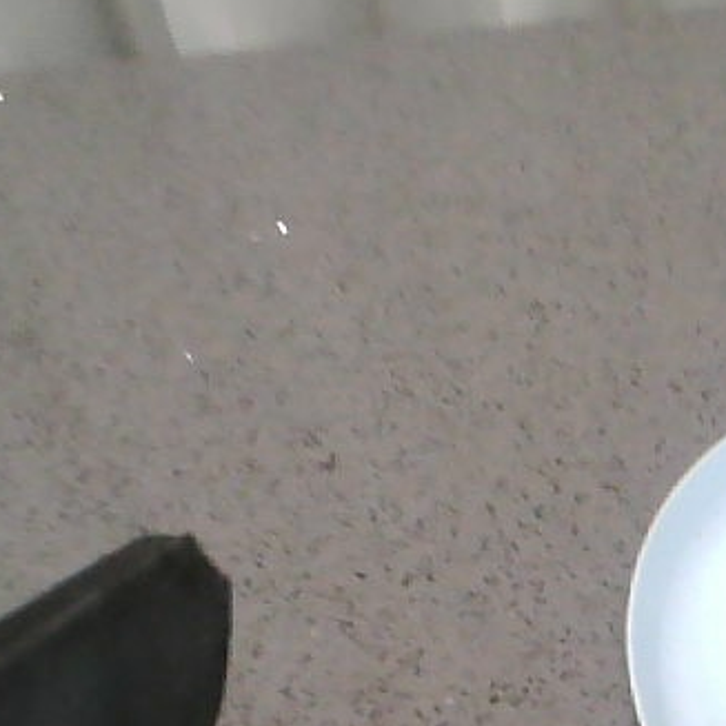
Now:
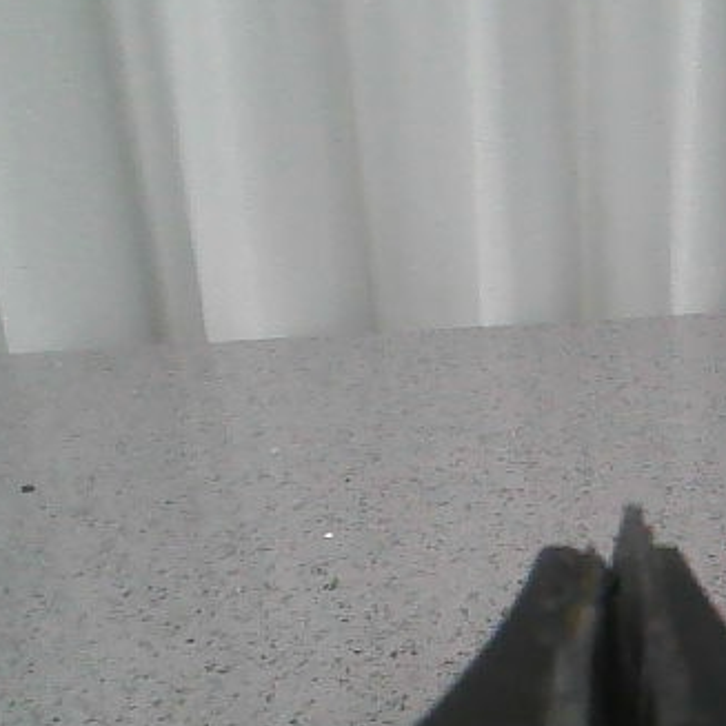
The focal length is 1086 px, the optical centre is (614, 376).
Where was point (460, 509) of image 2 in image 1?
[489, 339]
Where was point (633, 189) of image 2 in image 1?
out of view
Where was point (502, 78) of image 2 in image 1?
out of view
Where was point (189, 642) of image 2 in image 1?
hidden
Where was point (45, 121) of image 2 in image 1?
out of view
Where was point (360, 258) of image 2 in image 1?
out of view
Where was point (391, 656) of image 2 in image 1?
[412, 585]
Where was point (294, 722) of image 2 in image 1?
[298, 693]
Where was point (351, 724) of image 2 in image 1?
[367, 698]
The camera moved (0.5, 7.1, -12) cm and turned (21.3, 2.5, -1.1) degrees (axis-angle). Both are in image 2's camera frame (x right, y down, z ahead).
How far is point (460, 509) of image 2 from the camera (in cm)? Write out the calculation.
Match in image 1: (489, 339)
Lens distortion: small
With the camera's turn undone = (489, 339) rotated by (-21.3, -2.5, 1.1) degrees = (428, 755)
Disparity in y = 755 - 509 = 246 px
Pixels from centre = 755 - 376 = 379 px
Depth = (focal length * move down - pixels from centre * move ahead) / disparity = (1086 * 7.1 - 379 * (-12)) / 246 = (7710.6 - (-4548)) / 246 = 12258.6 / 246 = 49.8 cm
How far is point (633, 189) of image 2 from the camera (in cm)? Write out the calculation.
Match in image 1: out of view, so can't triangulate
Estimated depth: about 73.3 cm
